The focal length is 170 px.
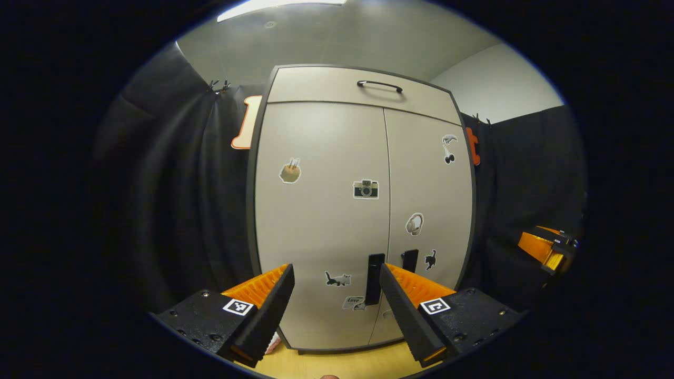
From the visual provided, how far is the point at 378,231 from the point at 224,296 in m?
0.27

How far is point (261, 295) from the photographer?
3.32 inches

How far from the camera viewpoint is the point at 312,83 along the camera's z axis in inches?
12.24

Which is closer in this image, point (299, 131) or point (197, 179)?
point (299, 131)

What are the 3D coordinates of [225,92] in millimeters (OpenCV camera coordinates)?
(-596, -596, 592)

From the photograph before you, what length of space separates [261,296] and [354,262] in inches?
8.97

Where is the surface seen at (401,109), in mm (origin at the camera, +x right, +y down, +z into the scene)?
(149, -219, 329)

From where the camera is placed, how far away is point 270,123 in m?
0.29

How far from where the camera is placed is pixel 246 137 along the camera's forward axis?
23.84 inches

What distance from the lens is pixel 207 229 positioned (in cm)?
55.3

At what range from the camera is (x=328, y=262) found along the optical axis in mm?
278

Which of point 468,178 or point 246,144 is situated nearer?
point 468,178

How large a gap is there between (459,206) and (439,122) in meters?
0.24

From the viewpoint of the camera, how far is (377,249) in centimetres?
29.1

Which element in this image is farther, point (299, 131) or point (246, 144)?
point (246, 144)

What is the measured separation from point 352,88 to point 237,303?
0.44 meters

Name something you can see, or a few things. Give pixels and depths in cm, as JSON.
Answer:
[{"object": "black handle", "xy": [379, 84], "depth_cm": 33.0}, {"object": "grey shoe cabinet", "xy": [316, 211], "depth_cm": 28.2}]

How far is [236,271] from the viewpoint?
1.931ft
